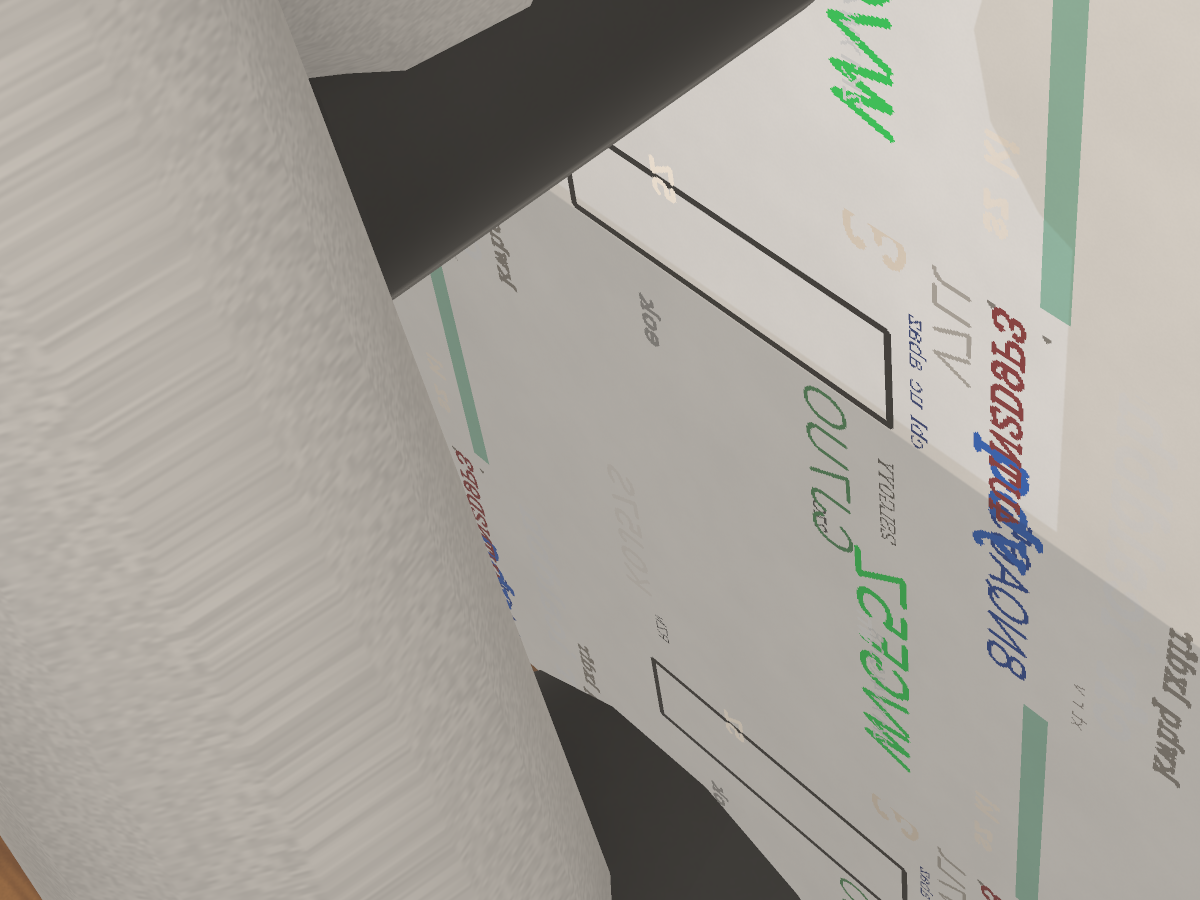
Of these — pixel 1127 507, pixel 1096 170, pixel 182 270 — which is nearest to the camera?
pixel 182 270

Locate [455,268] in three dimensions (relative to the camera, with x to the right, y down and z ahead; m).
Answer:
(-0.062, -0.078, 0.983)

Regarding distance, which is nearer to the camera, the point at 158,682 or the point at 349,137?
the point at 158,682

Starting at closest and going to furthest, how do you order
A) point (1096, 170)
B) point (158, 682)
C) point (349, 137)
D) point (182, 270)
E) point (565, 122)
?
point (182, 270)
point (158, 682)
point (349, 137)
point (565, 122)
point (1096, 170)

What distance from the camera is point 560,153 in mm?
314

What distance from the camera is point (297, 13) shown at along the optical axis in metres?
0.252

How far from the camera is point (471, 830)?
26.4cm

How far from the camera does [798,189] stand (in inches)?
28.49

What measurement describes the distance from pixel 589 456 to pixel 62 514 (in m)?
0.779

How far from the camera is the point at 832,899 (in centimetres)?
108.4

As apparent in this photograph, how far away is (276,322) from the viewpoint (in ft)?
0.713

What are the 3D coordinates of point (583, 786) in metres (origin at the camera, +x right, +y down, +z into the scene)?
(-0.002, 0.047, 0.318)

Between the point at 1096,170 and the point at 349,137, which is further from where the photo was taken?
the point at 1096,170

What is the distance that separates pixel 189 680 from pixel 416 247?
0.298 ft

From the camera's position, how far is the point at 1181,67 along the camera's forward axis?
55.2 centimetres

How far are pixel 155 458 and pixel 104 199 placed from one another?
2.7 centimetres

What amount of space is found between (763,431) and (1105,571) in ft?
0.550

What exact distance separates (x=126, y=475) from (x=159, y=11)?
0.142 feet

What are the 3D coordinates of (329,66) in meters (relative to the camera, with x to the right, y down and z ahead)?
(-0.032, -0.046, 0.274)

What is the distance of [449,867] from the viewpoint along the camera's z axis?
0.263 meters

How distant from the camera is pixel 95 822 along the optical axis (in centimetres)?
24.4
